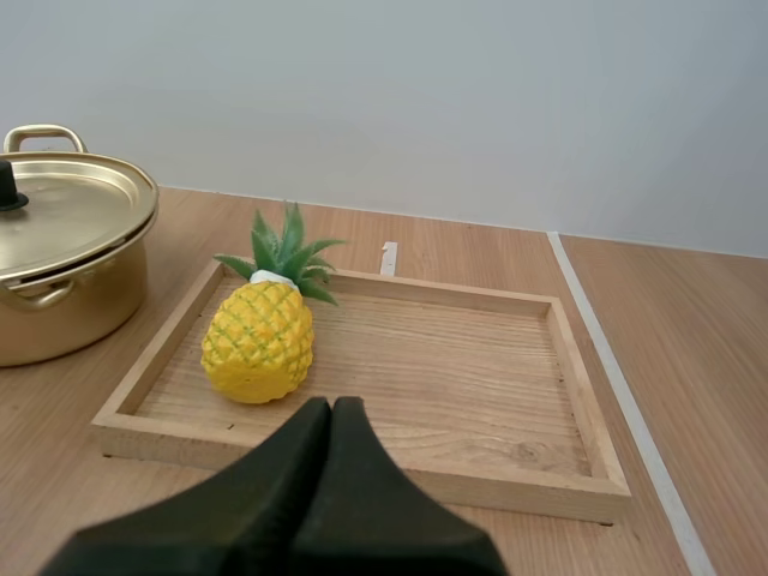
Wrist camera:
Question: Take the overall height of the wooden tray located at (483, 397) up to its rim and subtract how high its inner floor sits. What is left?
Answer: 1.6 centimeters.

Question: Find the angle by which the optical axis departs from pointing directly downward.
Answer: 54 deg.

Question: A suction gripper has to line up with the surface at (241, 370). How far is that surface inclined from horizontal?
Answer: 87 deg.

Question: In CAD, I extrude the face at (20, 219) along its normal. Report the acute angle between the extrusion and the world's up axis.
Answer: 7 deg.

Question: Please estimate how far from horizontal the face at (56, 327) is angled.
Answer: 75 deg.

